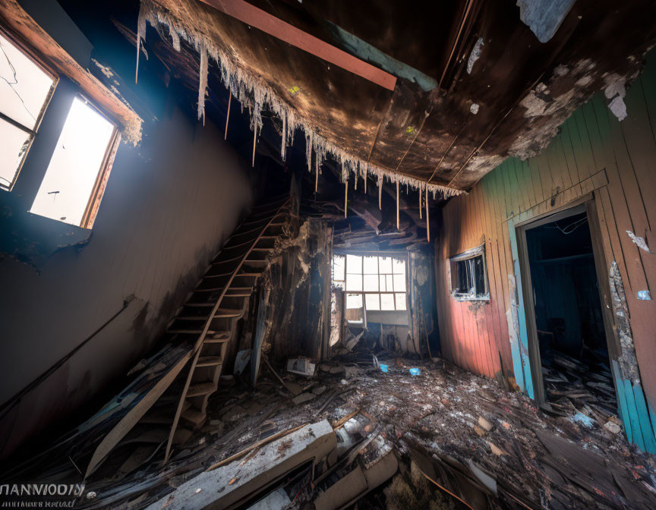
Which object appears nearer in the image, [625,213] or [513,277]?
[625,213]

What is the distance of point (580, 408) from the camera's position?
8.75 ft

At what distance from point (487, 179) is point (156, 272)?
548 cm

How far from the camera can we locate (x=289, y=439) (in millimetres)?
1883

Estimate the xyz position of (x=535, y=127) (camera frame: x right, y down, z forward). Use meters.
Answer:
(2.57, -1.58, 2.51)

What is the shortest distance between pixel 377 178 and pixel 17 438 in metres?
4.91

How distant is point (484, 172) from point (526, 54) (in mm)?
2093

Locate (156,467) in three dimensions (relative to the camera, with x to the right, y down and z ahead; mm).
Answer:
(-1484, 1846, 1759)

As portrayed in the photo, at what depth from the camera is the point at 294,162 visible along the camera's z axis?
15.4 ft

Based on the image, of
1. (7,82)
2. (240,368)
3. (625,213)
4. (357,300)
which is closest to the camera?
(7,82)

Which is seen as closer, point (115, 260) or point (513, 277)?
point (115, 260)

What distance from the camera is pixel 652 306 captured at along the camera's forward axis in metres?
1.73

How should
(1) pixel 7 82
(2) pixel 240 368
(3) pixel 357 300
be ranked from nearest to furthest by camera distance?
(1) pixel 7 82 < (2) pixel 240 368 < (3) pixel 357 300

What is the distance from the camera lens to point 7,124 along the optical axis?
1.52m

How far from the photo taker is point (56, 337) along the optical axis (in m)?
1.78

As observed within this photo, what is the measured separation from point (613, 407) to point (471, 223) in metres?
3.10

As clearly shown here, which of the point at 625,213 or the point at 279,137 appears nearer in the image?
the point at 625,213

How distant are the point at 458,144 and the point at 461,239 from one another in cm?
225

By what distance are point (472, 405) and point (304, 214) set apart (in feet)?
15.0

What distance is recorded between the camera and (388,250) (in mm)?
5941

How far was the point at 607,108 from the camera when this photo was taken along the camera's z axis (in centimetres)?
205

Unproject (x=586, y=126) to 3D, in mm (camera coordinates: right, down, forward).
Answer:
(2840, -1414, 2229)

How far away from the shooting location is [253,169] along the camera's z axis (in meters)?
5.10
